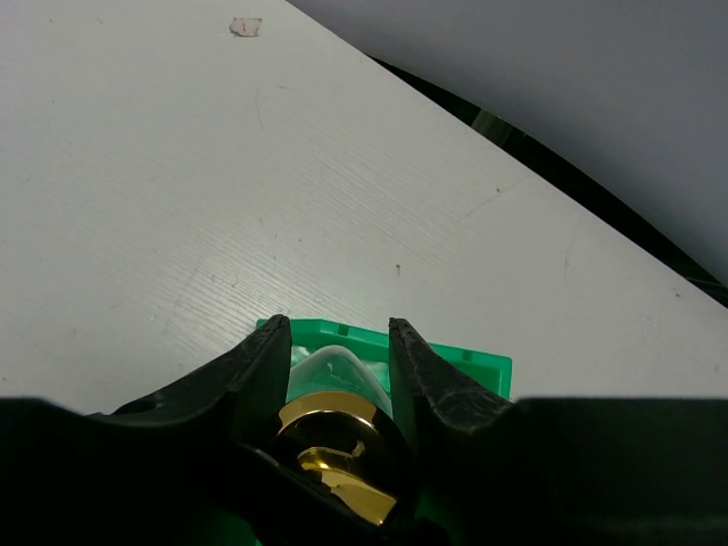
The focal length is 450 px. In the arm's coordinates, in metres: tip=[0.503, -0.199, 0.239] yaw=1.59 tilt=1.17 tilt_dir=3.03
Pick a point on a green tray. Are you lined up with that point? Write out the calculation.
Green tray: pixel (314, 334)
Spot straight below the gripper: (272, 369)
Error right in the image ≈ 0.020 m
Error up in the image ≈ 0.020 m
Image right, in the arm's axes = (cos(yaw), sin(yaw)) = (cos(1.59), sin(1.59)) = (-0.019, 1.000)
Image up, in the arm's axes = (-sin(yaw), cos(yaw)) = (-1.000, -0.019)
Move = error right · image right + error up · image up = 0.020 · (-0.019, 1.000) + 0.020 · (-1.000, -0.019) = (-0.020, 0.020) m
Target = tip + move = (0.503, -0.199) + (-0.020, 0.020) = (0.483, -0.179) m
Length of the move = √((-0.020)² + 0.020²) = 0.028 m
Lined up (within 0.02 m)? 0.028 ≥ 0.02, so no
